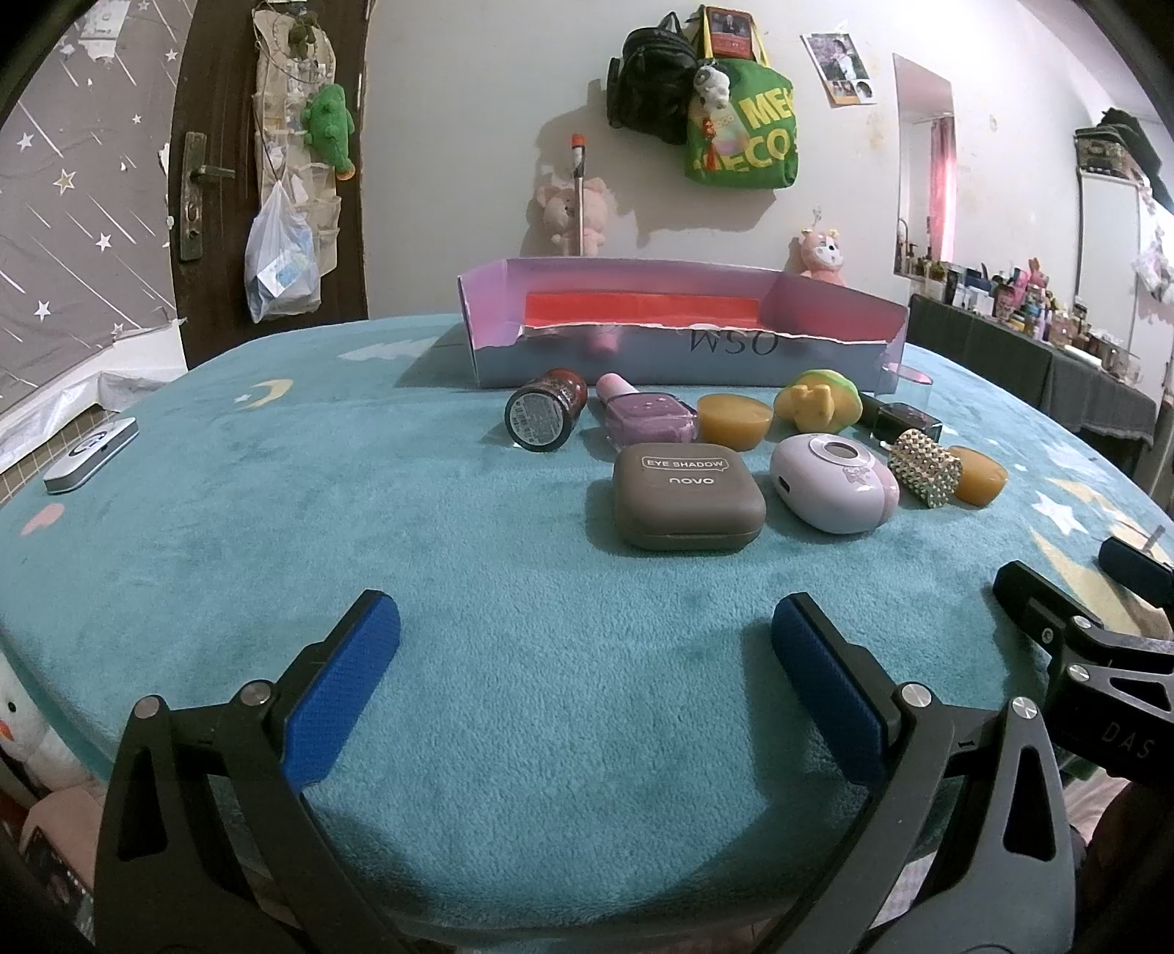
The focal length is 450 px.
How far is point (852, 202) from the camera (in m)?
1.08
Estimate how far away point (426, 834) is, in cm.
6.1
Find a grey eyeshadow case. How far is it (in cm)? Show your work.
Location: (679, 494)
Edges: (614, 496), (762, 496)
Apparent span = 762 - 614 = 148 px
Physical span ~ 4.8 cm
Depth = focal length * physical span / apparent span = 450 * 4.8 / 148 = 14.6 cm
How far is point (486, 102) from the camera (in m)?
0.98
